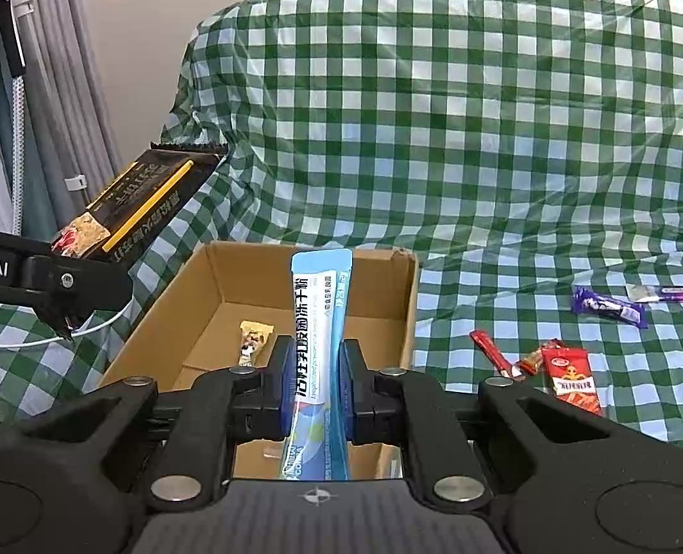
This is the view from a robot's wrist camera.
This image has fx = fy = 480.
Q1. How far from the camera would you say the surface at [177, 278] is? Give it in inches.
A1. It's about 21.5 inches away.

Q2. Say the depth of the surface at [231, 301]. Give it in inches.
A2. 25.8 inches or so.

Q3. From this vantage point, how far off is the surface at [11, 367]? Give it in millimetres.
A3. I'd say 398 millimetres.

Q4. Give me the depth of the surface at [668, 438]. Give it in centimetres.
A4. The depth is 41.7 centimetres.

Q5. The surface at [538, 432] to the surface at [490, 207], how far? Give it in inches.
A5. About 29.1 inches, straight-line.

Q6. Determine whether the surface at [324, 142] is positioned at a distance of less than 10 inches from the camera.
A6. no

